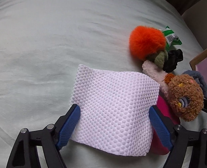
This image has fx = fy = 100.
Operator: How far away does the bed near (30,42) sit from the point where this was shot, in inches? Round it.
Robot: 5 in
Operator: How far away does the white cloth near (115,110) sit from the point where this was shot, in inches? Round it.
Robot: 4 in
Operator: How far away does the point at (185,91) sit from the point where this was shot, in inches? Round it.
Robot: 4 in
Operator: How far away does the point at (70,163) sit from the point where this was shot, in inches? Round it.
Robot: 4 in
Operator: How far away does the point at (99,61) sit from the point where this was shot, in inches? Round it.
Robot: 6 in
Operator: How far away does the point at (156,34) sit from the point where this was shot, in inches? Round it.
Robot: 6 in
